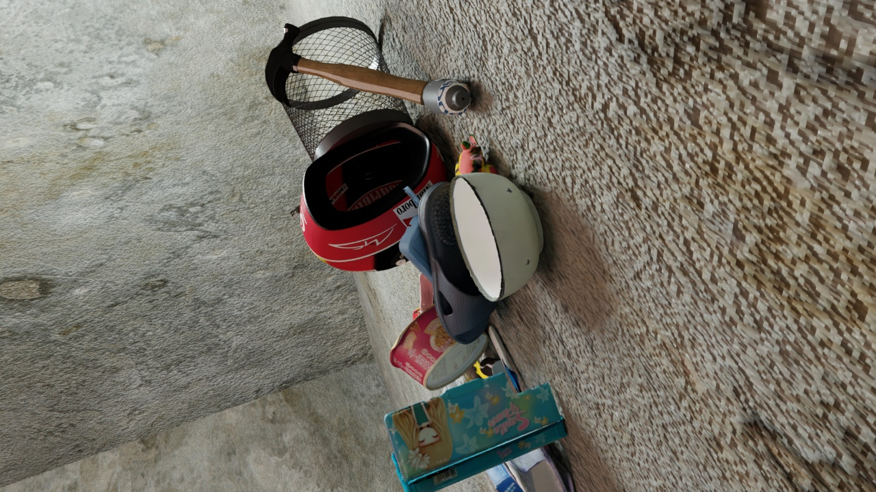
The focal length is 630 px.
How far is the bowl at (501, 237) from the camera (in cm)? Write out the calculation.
Edge pixels: (472, 172), (510, 295)
Actual size ≈ 15.1 cm
Size in the image = √((510 - 472)² + (295 - 172)²) = 129 px
Depth = focal length · actual size / size in the image = 630 · 15.1 / 129 = 73.7 cm
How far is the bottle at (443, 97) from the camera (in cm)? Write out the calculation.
Edge pixels: (421, 97), (471, 97)
Actual size ≈ 6.5 cm
Size in the image = 471 - 421 = 50 px
Depth = focal length · actual size / size in the image = 630 · 6.5 / 50 = 81.9 cm
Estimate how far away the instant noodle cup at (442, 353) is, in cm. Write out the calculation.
Edge pixels: (407, 326), (471, 368)
Actual size ≈ 13.0 cm
Size in the image = √((471 - 407)² + (368 - 326)²) = 77 px
Depth = focal length · actual size / size in the image = 630 · 13.0 / 77 = 106.4 cm
